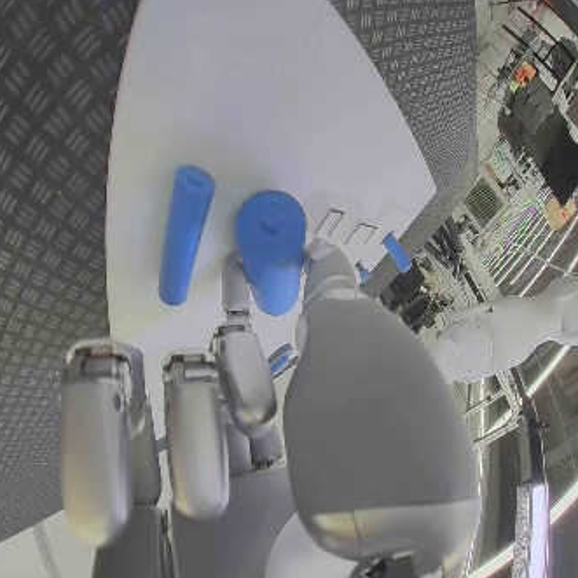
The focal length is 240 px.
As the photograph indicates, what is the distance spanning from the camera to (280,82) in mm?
78

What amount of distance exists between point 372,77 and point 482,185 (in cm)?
278.4

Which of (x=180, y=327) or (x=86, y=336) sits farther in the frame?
(x=180, y=327)

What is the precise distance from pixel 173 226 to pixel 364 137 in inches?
4.42

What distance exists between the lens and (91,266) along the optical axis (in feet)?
0.256

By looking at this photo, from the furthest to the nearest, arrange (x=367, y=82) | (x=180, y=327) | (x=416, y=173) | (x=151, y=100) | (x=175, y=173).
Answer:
(x=416, y=173), (x=180, y=327), (x=367, y=82), (x=175, y=173), (x=151, y=100)

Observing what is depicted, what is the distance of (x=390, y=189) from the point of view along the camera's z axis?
0.650 ft

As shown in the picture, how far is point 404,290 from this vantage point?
1715 mm

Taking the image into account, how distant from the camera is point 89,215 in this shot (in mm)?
66

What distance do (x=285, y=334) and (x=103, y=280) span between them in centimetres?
25.9

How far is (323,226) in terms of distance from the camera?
0.143 metres

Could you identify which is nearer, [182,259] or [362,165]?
[182,259]

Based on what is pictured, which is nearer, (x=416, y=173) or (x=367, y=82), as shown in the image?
(x=367, y=82)

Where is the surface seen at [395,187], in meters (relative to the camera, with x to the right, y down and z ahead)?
(0.099, -0.078, 0.203)

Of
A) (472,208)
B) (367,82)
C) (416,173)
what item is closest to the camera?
(367,82)

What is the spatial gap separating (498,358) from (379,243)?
28.0 centimetres

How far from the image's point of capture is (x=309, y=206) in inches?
5.55

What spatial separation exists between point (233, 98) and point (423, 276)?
187.5 cm

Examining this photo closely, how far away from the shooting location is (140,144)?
6.3 centimetres

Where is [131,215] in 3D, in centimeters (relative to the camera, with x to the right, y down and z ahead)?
(-5.9, -2.4, 7.6)

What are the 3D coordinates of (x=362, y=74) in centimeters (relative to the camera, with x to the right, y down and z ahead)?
(3.4, -8.4, 9.4)

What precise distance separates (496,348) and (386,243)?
0.873 ft

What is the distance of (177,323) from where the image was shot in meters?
0.139
